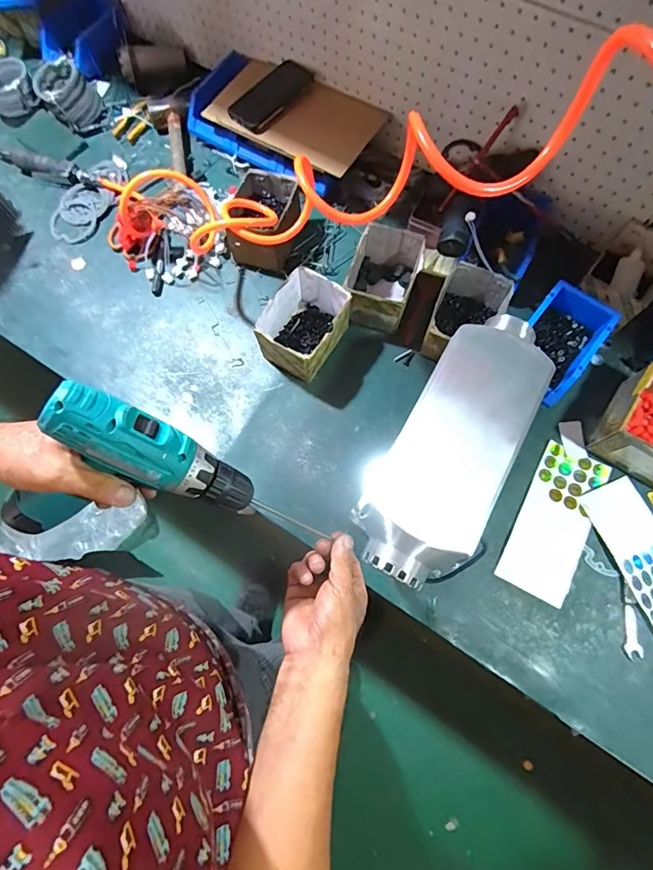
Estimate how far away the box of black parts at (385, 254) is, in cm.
76.5
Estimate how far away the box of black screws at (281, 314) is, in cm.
75.0
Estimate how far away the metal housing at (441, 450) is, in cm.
55.2
